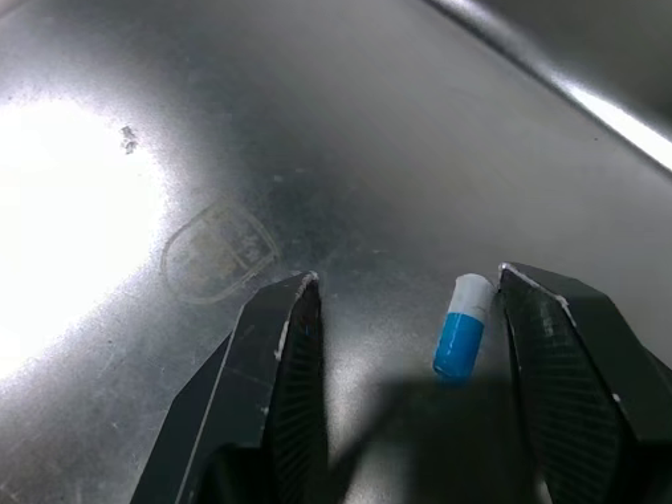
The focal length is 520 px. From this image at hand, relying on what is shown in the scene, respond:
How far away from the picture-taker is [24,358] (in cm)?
10.5

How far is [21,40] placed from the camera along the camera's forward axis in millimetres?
143

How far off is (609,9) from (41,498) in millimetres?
150

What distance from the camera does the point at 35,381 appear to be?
103 millimetres

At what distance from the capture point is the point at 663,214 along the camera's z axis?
10.5 cm

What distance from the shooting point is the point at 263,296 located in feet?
0.32

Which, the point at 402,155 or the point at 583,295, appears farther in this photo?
the point at 402,155

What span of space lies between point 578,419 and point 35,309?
10.5cm

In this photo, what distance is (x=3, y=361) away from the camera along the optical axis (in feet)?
0.35

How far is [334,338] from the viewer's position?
10.1 centimetres

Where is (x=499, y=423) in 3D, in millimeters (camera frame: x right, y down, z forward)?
(29, 31, 91)

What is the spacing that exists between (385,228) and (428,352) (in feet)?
0.09

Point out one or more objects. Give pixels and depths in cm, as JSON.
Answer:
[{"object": "blue-white capsule", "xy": [463, 325], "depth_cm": 9.8}]

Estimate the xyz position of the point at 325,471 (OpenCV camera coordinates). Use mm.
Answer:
(-2, 39, 92)

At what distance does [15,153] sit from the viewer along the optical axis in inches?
4.99

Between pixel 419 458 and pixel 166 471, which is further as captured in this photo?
pixel 419 458

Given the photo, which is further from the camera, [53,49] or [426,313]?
[53,49]

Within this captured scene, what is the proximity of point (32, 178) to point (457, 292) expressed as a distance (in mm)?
101
